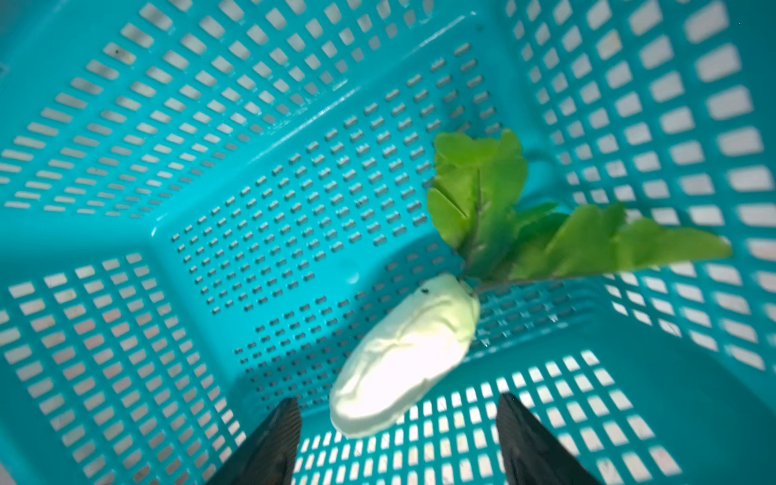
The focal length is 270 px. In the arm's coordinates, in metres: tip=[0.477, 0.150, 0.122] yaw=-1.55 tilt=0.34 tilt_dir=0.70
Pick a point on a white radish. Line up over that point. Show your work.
White radish: pixel (403, 357)
Going straight down, the gripper lands at: (414, 331)
Error right in the picture ≈ -0.005 m
Error up in the picture ≈ -0.013 m
Picture right, in the arm's axes = (cos(yaw), sin(yaw)) = (cos(-1.55), sin(-1.55)) = (0.021, -1.000)
Picture up, in the arm's axes = (-sin(yaw), cos(yaw)) = (1.000, 0.021)
Move = error right × picture right + error up × picture up = -0.005 × (0.021, -1.000) + (-0.013) × (1.000, 0.021) = (-0.013, 0.005) m
New position = tip + move = (0.477, 0.150) + (-0.013, 0.005) = (0.464, 0.155) m
Length of the move = √((-0.013)² + 0.005²) = 0.014 m
Already lined up (within 0.02 m)? 0.014 < 0.02, so yes
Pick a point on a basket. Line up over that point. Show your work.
Basket: pixel (125, 125)
Going straight down, the gripper lands at: (414, 331)
Error right in the picture ≈ -0.143 m
Error up in the picture ≈ 0.100 m
Picture right, in the arm's axes = (cos(yaw), sin(yaw)) = (cos(-1.55), sin(-1.55)) = (0.021, -1.000)
Picture up, in the arm's axes = (-sin(yaw), cos(yaw)) = (1.000, 0.021)
Move = error right × picture right + error up × picture up = -0.143 × (0.021, -1.000) + 0.100 × (1.000, 0.021) = (0.097, 0.145) m
New position = tip + move = (0.477, 0.150) + (0.097, 0.145) = (0.574, 0.295) m
Length of the move = √(0.097² + 0.145²) = 0.174 m
Already lined up (within 0.02 m)? 0.174 ≥ 0.02, so no
